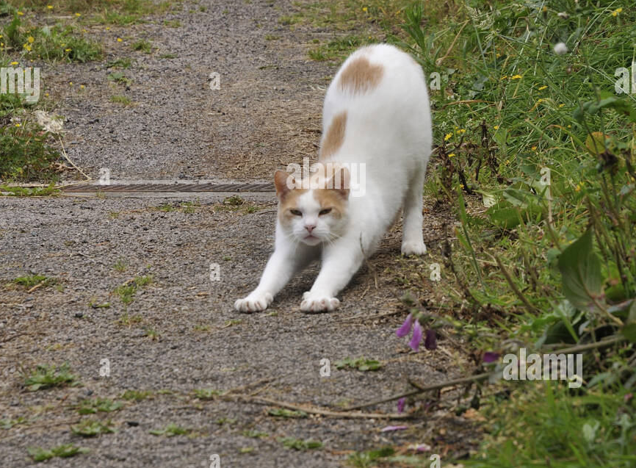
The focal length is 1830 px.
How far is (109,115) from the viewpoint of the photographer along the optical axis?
505 inches

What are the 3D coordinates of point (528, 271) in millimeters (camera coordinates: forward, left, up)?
(6710, -770, -137)

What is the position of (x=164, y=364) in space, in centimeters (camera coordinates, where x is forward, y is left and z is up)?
(652, 54, -46)

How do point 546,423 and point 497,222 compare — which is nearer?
point 546,423

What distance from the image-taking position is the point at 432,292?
7349mm

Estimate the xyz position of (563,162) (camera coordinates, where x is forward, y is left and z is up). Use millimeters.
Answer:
(8218, -1102, 320)

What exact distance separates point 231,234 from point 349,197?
1202mm

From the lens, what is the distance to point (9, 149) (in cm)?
1126

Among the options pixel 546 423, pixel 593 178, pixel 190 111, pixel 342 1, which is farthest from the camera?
pixel 342 1

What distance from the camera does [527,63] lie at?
34.1 feet

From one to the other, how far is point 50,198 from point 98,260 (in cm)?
195

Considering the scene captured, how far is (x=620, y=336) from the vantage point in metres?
5.20

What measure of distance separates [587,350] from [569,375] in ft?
0.38

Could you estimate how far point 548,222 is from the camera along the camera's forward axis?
6.65 meters

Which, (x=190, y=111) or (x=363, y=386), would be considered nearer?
(x=363, y=386)

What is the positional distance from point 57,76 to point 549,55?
4714 millimetres

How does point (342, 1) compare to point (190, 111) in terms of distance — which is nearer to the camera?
point (190, 111)

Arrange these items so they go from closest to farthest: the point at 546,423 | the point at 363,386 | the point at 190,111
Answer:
the point at 546,423, the point at 363,386, the point at 190,111

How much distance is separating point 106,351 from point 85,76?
288 inches

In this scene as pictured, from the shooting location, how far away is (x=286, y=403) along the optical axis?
19.3 feet

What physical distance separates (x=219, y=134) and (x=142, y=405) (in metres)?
6.41

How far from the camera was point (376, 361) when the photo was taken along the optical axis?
640 centimetres

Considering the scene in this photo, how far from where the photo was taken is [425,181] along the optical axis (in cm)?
995
